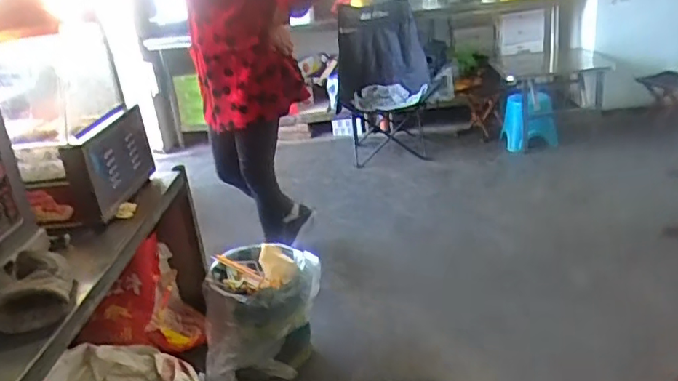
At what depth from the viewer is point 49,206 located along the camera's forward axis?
4.229 ft

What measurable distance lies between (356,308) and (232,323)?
0.528 metres

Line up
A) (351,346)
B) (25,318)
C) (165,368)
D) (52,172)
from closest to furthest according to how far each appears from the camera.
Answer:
(25,318) < (52,172) < (165,368) < (351,346)

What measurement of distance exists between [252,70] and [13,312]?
106.6cm

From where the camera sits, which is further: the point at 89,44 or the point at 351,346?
the point at 351,346

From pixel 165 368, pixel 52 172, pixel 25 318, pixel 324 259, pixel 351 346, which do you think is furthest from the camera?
pixel 324 259

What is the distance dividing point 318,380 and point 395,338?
1.059 ft

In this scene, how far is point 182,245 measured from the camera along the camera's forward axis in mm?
1765

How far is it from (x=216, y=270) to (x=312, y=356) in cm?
39.9

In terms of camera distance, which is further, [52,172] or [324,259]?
[324,259]

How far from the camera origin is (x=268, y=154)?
1.989 metres

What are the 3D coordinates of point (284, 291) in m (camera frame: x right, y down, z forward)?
(-0.159, 0.293, 1.678)

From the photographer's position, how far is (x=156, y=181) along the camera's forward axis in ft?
5.241

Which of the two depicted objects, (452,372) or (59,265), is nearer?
(59,265)

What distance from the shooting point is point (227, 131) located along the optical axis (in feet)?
6.379

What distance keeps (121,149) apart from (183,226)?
397 millimetres

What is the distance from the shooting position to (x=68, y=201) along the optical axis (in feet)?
4.260

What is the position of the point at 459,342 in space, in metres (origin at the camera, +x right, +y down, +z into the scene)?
(0.414, 0.522, 1.995)

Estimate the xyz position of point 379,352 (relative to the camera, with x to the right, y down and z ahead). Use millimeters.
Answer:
(135, 542, 1941)

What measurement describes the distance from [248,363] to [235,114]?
782 millimetres

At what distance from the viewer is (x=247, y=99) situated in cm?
188.6

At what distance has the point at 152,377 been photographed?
57.78 inches

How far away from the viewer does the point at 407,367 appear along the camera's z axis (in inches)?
76.35
